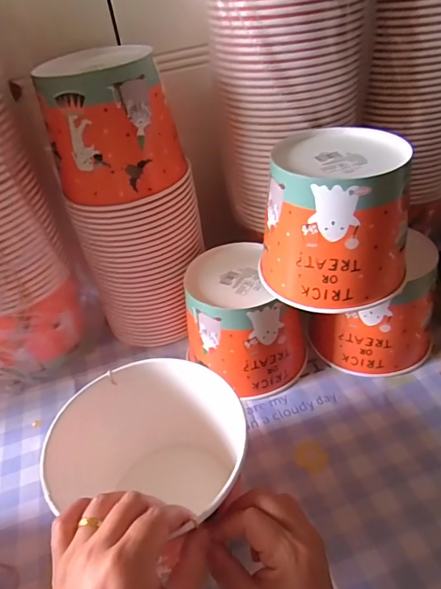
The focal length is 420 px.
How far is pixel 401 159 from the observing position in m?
0.381

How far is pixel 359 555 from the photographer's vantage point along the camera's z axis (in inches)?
14.93

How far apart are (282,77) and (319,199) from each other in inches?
6.30

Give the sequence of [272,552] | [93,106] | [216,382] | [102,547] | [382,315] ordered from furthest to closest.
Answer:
[382,315], [93,106], [216,382], [272,552], [102,547]

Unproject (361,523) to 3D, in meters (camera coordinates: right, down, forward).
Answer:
(0.135, 0.218, 0.402)

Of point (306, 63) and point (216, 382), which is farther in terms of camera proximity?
point (306, 63)

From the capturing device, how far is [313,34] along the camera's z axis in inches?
16.65

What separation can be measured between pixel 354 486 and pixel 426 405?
0.444 ft

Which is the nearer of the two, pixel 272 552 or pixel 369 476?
pixel 272 552

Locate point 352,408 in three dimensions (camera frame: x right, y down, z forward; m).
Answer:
(0.156, 0.134, 0.498)

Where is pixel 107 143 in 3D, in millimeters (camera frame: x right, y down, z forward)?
(-118, -158, 442)

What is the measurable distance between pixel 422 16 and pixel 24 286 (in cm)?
52.8

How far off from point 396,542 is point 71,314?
0.462 metres

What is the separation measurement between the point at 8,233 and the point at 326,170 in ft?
1.099

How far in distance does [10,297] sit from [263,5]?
406mm

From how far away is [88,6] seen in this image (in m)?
0.608

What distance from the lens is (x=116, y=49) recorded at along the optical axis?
472mm

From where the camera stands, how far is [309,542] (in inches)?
11.27

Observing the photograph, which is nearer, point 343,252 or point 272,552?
point 272,552

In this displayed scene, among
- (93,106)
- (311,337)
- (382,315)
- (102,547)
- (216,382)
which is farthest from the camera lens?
(311,337)

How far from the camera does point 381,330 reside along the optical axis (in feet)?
1.611

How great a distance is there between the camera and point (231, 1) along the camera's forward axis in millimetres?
404

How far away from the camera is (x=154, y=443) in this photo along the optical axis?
0.402 m
